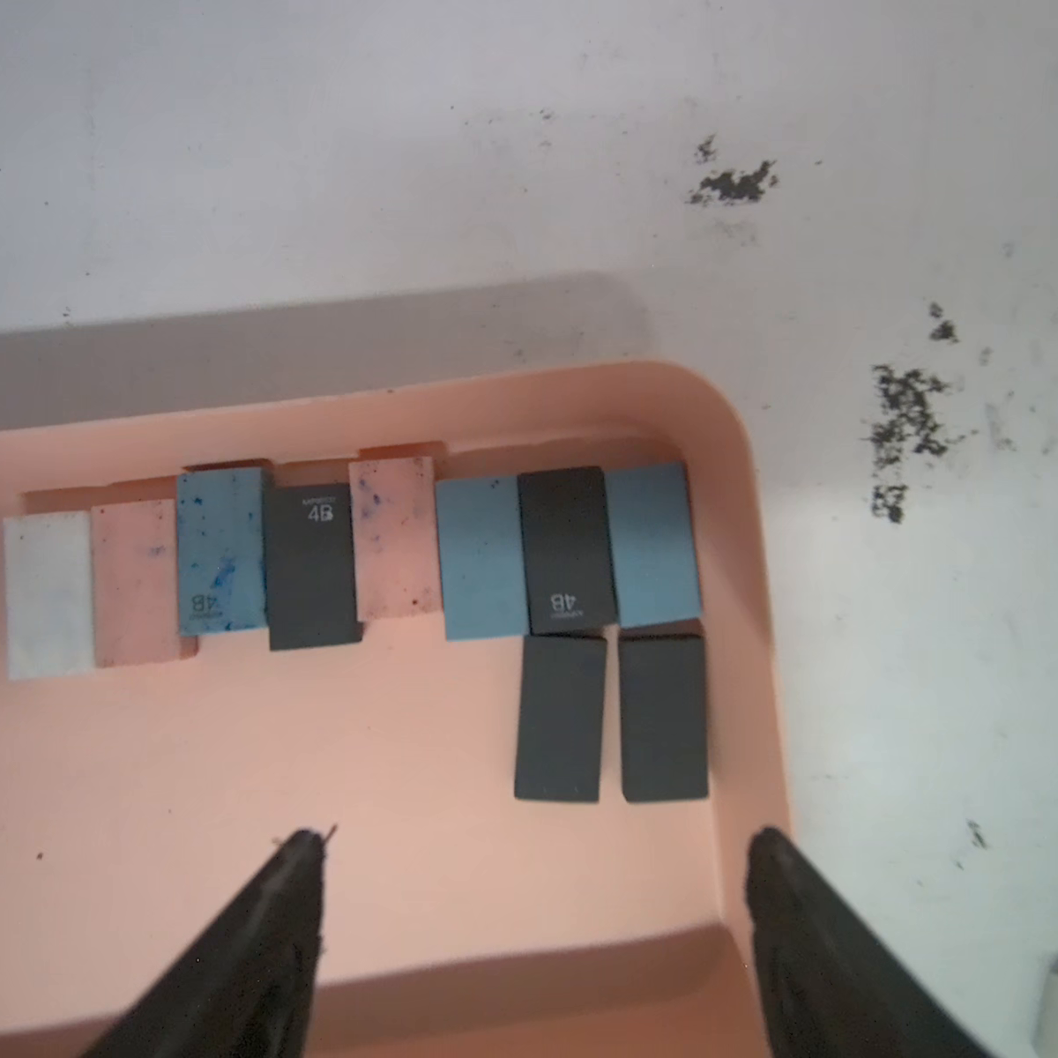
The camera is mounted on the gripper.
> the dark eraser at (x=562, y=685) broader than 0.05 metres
no
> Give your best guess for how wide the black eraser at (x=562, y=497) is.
About 0.025 metres.
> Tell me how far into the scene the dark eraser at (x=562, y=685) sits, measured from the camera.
Close to 0.173 metres.
